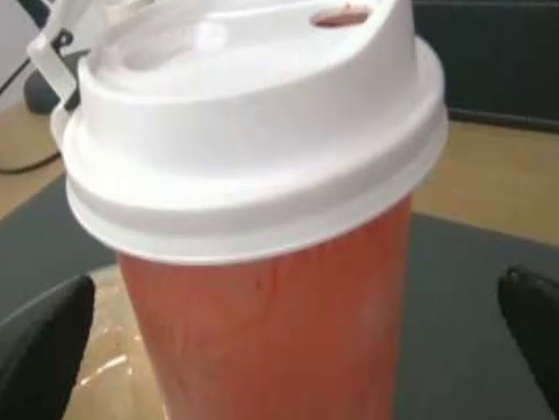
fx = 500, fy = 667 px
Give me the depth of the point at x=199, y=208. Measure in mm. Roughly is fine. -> 87 millimetres
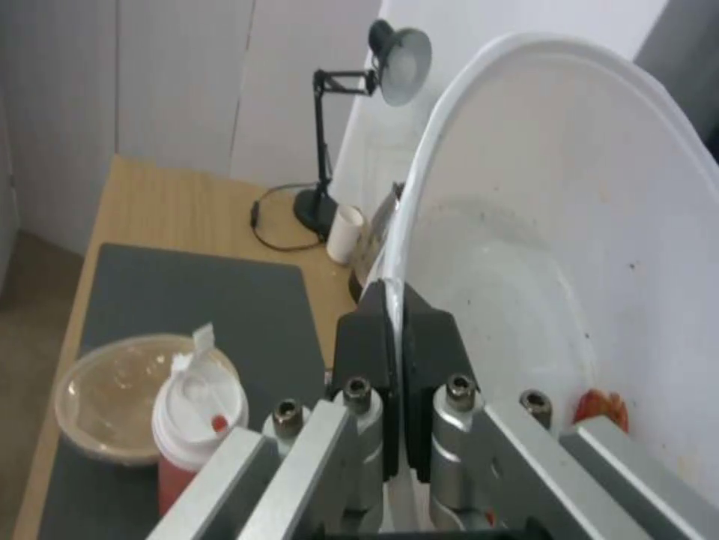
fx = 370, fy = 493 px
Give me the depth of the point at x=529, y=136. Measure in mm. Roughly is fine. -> 194 millimetres
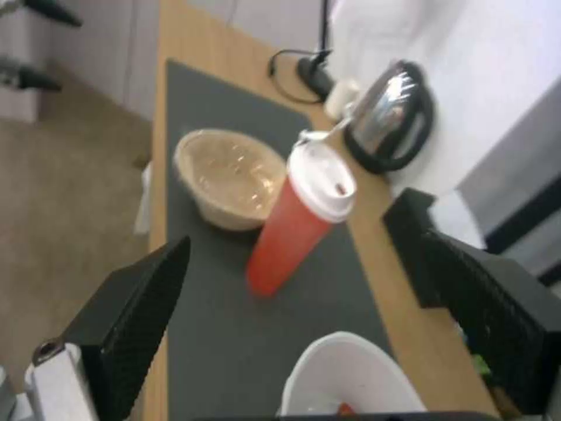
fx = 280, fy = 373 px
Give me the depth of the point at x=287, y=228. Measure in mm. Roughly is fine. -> 354 millimetres
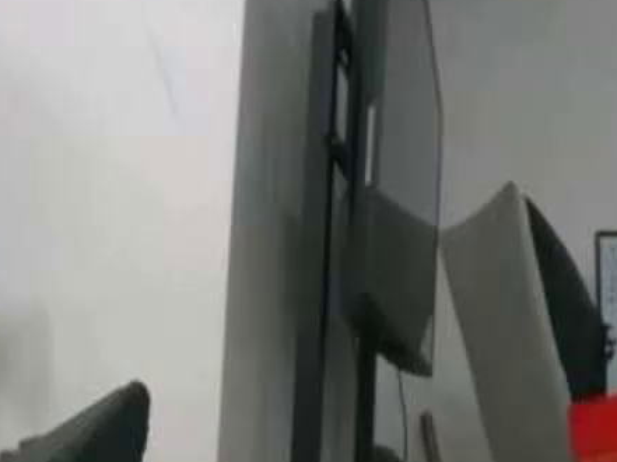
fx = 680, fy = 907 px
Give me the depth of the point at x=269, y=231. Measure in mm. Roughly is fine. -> 1141 millimetres
